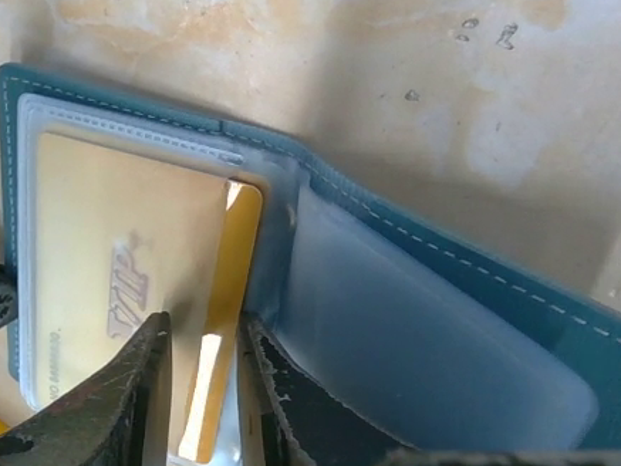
distance, fingertips to the tan-yellow card located at <130, 219> (meters): 0.031
the card holder located at <616, 389> side relative to gripper (left/right): right
